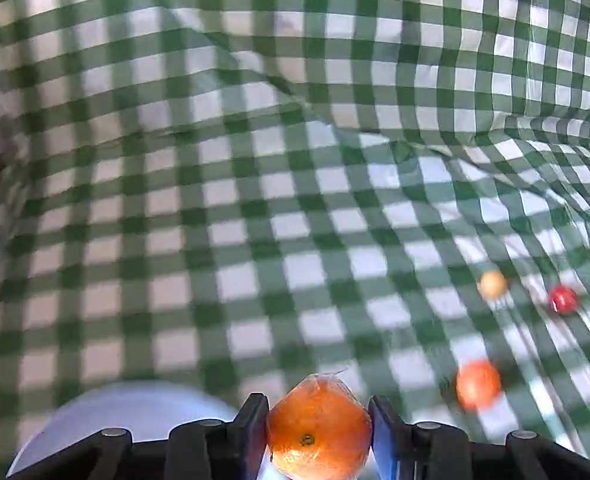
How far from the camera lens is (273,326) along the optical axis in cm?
34.8

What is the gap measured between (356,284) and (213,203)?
0.17 m

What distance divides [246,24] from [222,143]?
141mm

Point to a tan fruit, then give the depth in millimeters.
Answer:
[492, 284], 380 millimeters

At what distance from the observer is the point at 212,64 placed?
0.45m

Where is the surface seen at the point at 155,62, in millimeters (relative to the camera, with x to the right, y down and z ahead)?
(-156, -201, 447)

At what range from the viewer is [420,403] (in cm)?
30.7

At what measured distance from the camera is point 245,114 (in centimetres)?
46.4

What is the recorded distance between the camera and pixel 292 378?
316mm

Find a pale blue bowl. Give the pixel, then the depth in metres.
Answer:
[127, 412], 0.263 metres

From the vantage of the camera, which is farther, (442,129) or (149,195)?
(442,129)

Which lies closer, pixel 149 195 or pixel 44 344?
pixel 44 344

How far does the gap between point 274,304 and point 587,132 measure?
611 mm

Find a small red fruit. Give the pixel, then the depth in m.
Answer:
[563, 298], 0.378 m

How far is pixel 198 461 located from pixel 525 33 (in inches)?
25.40

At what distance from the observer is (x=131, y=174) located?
45.0cm

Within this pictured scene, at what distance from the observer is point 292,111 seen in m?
0.46

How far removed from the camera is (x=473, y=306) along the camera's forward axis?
0.38 m

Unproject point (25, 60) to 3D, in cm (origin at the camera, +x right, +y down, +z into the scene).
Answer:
(-30.8, -21.5, 40.3)

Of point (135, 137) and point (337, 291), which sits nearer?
point (337, 291)

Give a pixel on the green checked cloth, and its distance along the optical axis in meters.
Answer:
(275, 200), 0.448 meters
